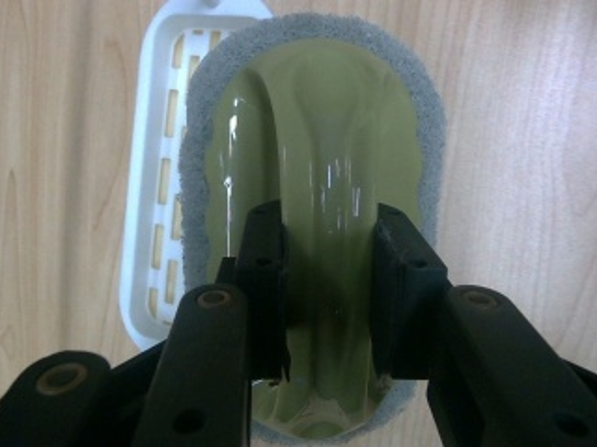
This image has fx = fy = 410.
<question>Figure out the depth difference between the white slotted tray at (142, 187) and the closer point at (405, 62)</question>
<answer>About 74 mm</answer>
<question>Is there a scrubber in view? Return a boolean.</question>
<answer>True</answer>
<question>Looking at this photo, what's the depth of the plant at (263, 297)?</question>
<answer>Plant not visible</answer>
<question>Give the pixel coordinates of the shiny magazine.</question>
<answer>No shiny magazine in this image</answer>
